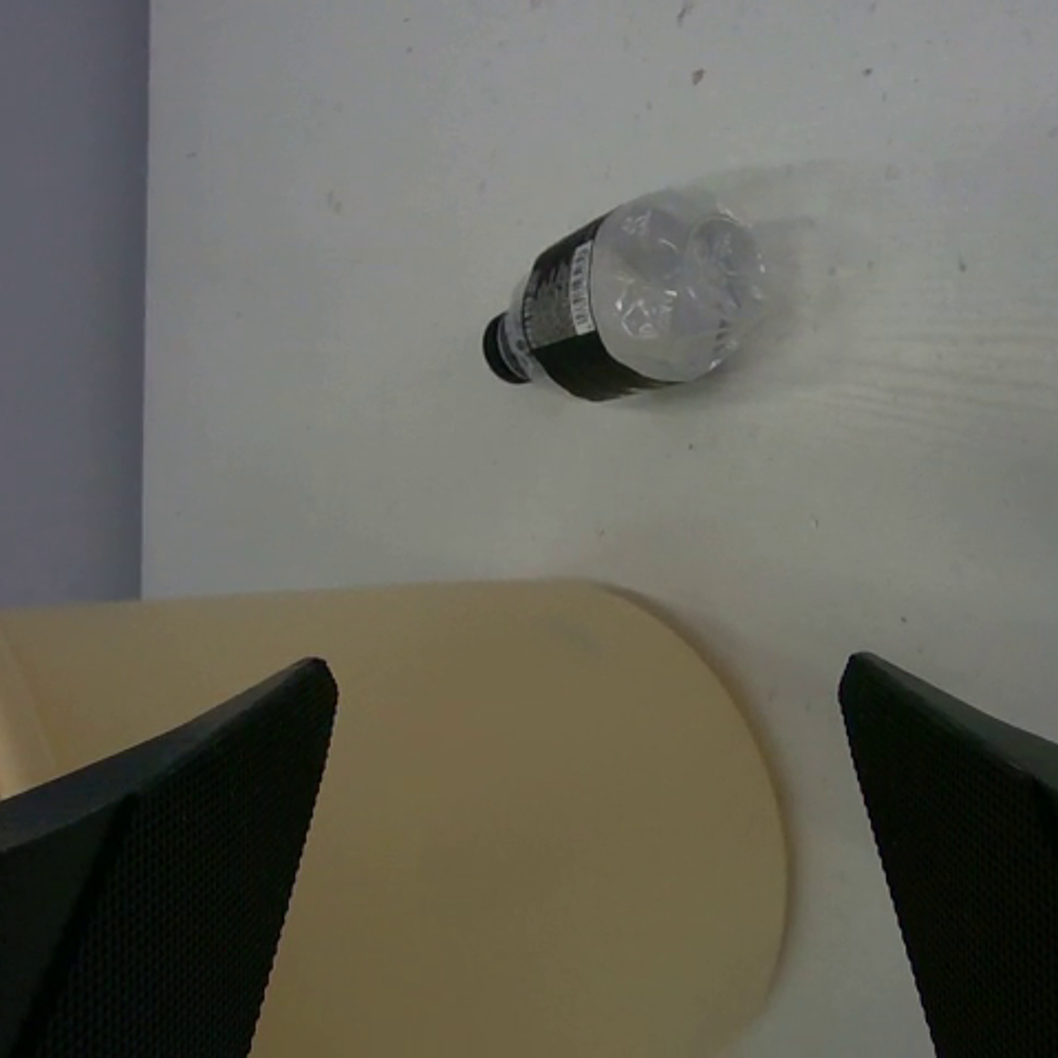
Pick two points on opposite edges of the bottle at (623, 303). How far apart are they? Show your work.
Physical size ~ 6.0 cm
Opposite edges: (584, 225), (664, 384)
Size in the image = sqrt((664 - 584)**2 + (384 - 225)**2) = 178 px
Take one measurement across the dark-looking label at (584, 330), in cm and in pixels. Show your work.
Physical size ~ 5.6 cm
Opposite edges: (555, 246), (608, 398)
Size in the image = sqrt((608 - 555)**2 + (398 - 246)**2) = 161 px
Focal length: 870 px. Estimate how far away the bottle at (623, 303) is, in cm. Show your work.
Distance = focal length * physical size / size in the image = 870 * 6.0 / 178 = 29.3 cm
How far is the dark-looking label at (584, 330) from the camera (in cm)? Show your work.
Distance = focal length * physical size / size in the image = 870 * 5.6 / 161 = 30.3 cm
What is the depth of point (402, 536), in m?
0.474
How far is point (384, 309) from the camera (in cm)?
47.3
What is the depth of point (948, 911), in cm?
10.3
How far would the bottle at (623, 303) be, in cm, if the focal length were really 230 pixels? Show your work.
Distance = focal length * physical size / size in the image = 230 * 6.0 / 178 = 7.8 cm
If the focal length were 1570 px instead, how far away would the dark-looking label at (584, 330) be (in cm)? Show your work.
Distance = focal length * physical size / size in the image = 1570 * 5.6 / 161 = 54.6 cm
